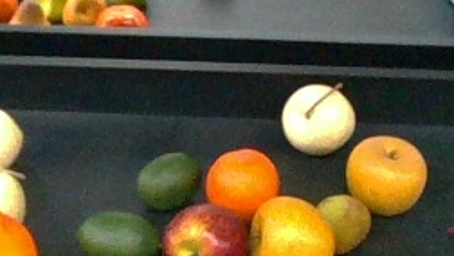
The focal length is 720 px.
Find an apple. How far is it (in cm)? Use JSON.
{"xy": [204, 238], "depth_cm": 67.6}
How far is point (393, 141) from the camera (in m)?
0.819
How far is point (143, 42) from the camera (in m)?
1.100
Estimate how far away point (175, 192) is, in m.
0.796
